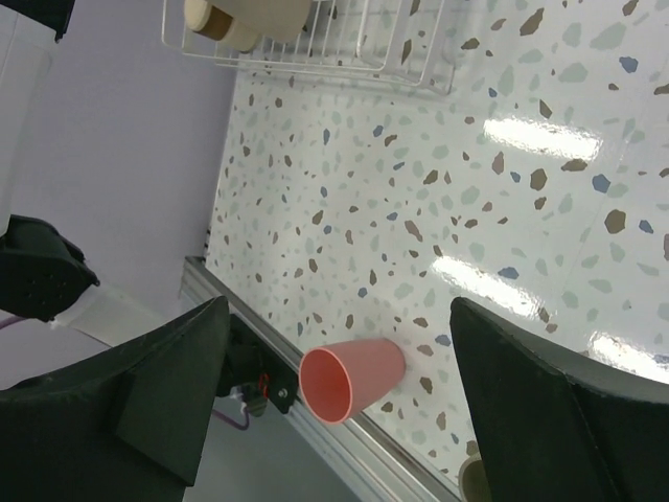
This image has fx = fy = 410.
width across the red cup at [359, 382]	6.9 cm.
dist the beige cup at [205, 20] to the red cup at [359, 382]	47.5 cm.
true length of the red cup at [359, 382]	11.7 cm.
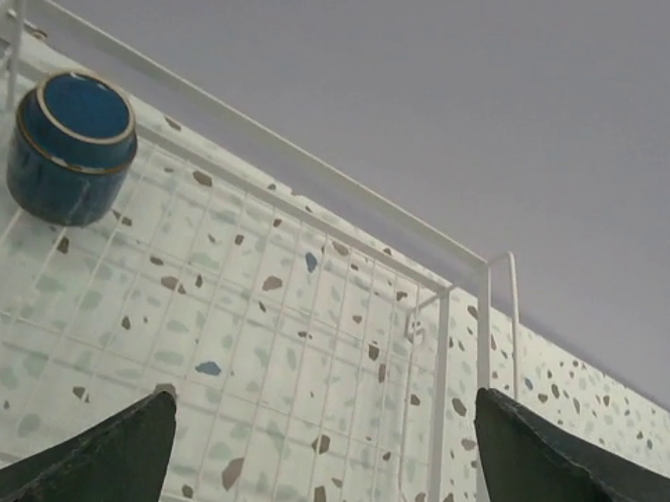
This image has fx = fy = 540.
dist the dark blue cup at [74, 142] to the dish rack at [33, 339]	13.8 cm.
true length of the dark blue cup at [74, 142]	9.2 cm.
